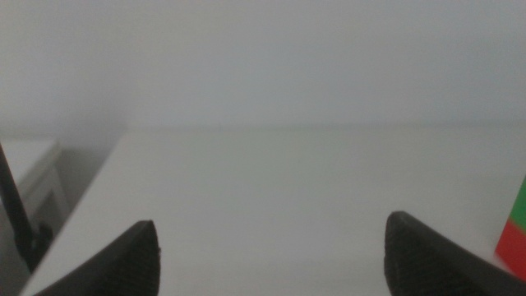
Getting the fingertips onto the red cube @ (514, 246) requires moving 243 mm to the right, 149 mm down and 207 mm forward.
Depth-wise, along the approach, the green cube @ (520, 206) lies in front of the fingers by 209 mm.
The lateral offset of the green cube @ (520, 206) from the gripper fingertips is 240 mm to the right.
